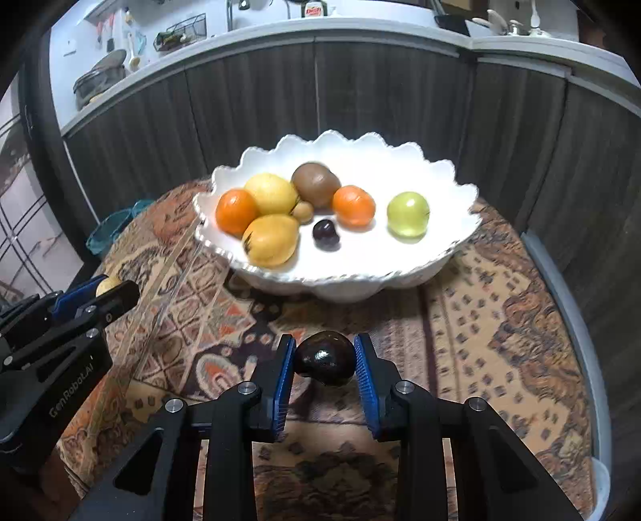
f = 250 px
### If you stretched a string from the dark glossy plum near (x=325, y=358) straight to the white scalloped bowl near (x=449, y=188), how long would it be? Use centimeters.
23.7

### Check whether the distance from the camera to the white scalloped bowl near (x=449, y=188) exceeds 20 cm. Yes or no?
yes

### Relative to the camera, is the spot at pixel (x=348, y=304) nearer than the dark glossy plum near (x=325, y=358)? Yes or no?
no

### Depth to the spot at pixel (x=298, y=301), please. Use centimeters.
21.2

### How far back from the lens is the spot at pixel (x=371, y=183)? Use centimeters.
31.8

### Identify whichever of the spot at pixel (x=401, y=160) and the spot at pixel (x=265, y=314) lies farther from the camera.
spot at pixel (x=401, y=160)

### What's the distance to the spot at pixel (x=216, y=226) from the camera position? Use centimeters.
22.2

